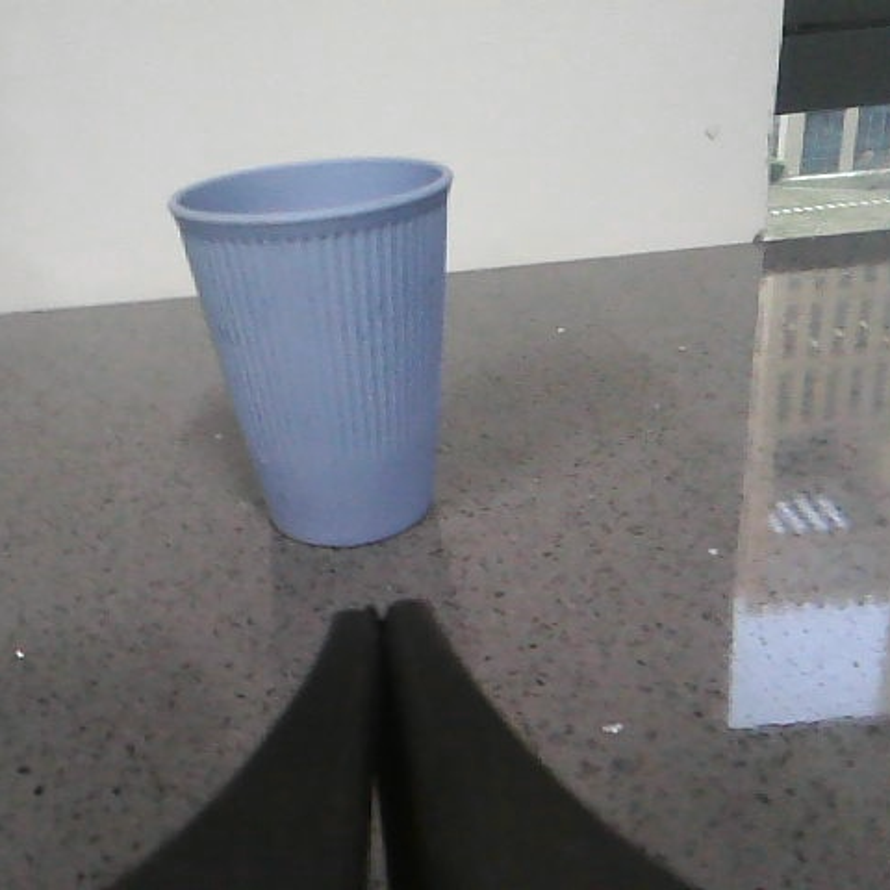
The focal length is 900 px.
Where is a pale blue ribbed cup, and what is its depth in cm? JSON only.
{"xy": [317, 254], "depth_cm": 23.6}
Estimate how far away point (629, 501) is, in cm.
29.9
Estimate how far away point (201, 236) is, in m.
0.245
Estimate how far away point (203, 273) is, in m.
0.256
